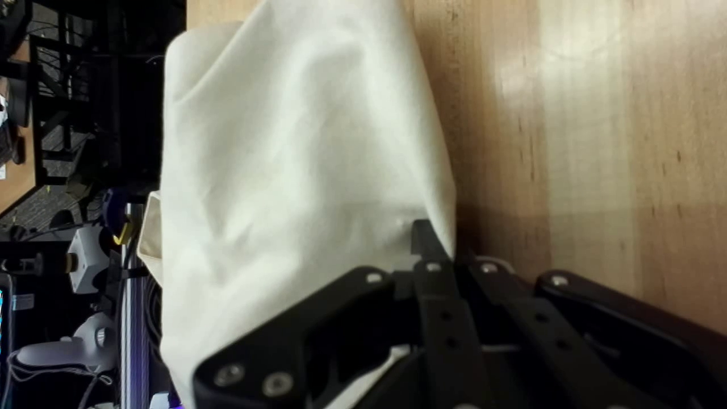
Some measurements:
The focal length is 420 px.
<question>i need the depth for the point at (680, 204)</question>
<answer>12.7 cm</answer>
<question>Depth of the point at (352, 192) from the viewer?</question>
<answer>17.1 cm</answer>
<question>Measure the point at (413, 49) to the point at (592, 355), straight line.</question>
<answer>11.8 cm</answer>
